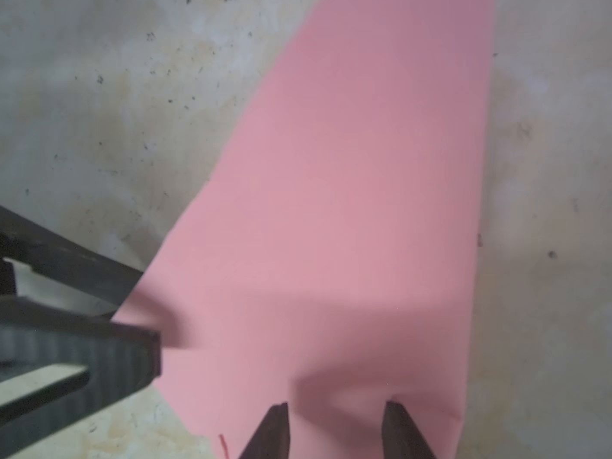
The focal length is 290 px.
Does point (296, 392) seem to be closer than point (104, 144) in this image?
Yes

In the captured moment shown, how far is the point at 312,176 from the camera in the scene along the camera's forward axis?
0.103 meters

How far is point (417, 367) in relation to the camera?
0.279ft

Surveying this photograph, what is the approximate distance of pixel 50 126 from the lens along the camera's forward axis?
168 millimetres

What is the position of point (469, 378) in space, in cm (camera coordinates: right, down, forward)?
(5.1, 4.4, 8.3)

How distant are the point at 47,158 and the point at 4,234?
0.255 ft

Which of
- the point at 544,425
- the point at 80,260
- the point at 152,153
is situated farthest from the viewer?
the point at 152,153

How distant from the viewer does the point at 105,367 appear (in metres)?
0.082

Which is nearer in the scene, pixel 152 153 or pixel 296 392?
pixel 296 392

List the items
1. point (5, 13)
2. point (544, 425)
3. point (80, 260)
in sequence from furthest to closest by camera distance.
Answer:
1. point (5, 13)
2. point (80, 260)
3. point (544, 425)

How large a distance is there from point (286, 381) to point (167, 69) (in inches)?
5.28

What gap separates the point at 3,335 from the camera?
7.1 cm

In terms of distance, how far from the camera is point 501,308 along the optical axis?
82 millimetres

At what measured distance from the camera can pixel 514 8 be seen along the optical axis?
0.292 ft

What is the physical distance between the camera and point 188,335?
0.115m

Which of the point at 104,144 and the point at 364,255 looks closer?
the point at 364,255

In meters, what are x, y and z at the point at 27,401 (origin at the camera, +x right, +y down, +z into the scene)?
(-0.073, 0.043, 0.084)

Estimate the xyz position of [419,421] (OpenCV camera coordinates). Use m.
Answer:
(0.035, 0.055, 0.084)

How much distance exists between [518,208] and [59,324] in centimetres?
12.8

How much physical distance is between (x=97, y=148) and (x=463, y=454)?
19.2 cm

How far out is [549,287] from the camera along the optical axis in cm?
7.8

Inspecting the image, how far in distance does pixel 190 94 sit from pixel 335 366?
0.120m

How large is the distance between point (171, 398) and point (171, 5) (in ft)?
0.520
